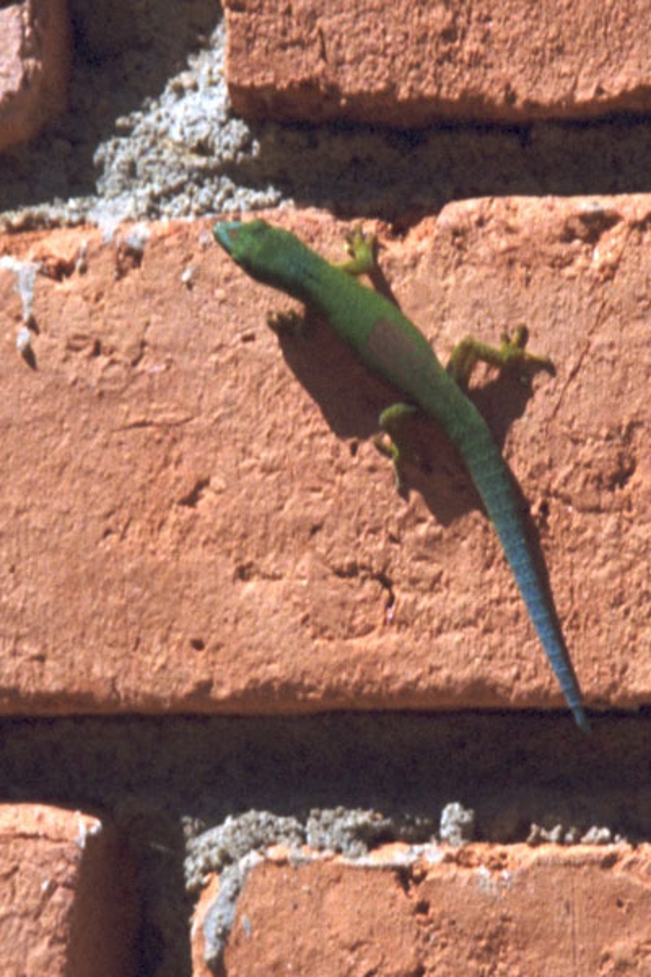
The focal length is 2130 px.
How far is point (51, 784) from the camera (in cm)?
35.2
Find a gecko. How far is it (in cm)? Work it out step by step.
Pixel: (419, 391)
Edge pixels: (262, 220), (585, 728)
Apparent size = sqrt((585 - 262)^2 + (728 - 220)^2) = 602 px
Actual size: about 9.7 cm
Distance = focal length * actual size / apparent size = 2130 * 9.7 / 602 = 34.3 cm
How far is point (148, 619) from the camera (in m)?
0.347
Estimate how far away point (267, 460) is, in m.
0.345
